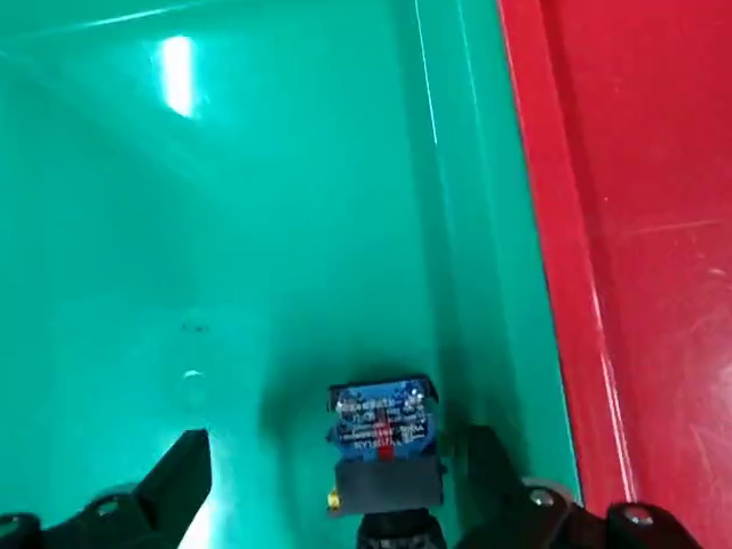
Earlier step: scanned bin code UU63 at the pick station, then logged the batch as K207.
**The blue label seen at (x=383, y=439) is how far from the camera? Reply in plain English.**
The depth is 14cm.

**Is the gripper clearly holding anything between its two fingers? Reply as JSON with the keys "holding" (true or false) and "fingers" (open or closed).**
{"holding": false, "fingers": "open"}

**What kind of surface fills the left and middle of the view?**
It is a smooth, shiny green surface, like the inside of a plastic bin.

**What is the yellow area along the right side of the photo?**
The area along the right side is red, not yellow, and it looks like a smooth, shiny plastic surface with a raised edge.

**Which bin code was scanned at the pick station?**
UU63

